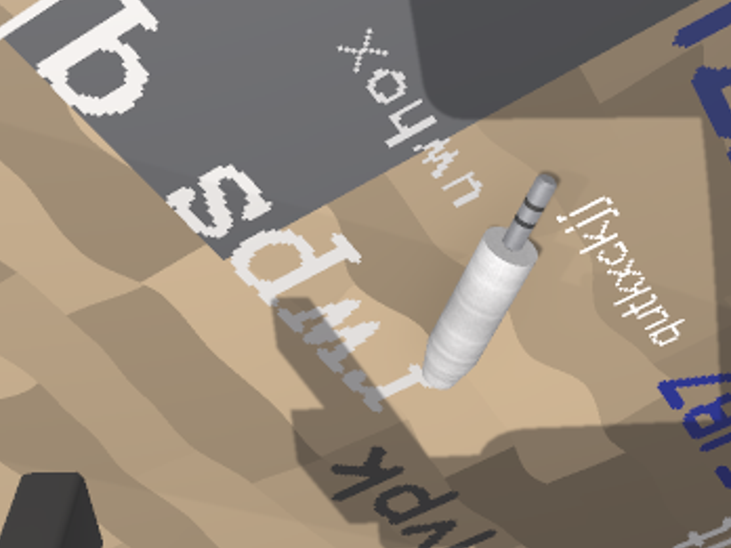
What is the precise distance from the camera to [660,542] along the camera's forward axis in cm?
23.6

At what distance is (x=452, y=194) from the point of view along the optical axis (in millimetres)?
168

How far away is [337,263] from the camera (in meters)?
0.18

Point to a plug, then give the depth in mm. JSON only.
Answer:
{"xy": [484, 292], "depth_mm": 171}

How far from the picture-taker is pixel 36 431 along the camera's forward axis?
0.20 metres

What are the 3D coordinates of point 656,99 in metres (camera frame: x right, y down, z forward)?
(0.045, -0.027, 0.159)

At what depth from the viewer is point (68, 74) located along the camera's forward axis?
15.1 centimetres

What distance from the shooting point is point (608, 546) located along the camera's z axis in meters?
0.24

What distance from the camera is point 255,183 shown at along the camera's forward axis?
16.5 cm

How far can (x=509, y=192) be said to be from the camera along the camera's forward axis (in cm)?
16.9
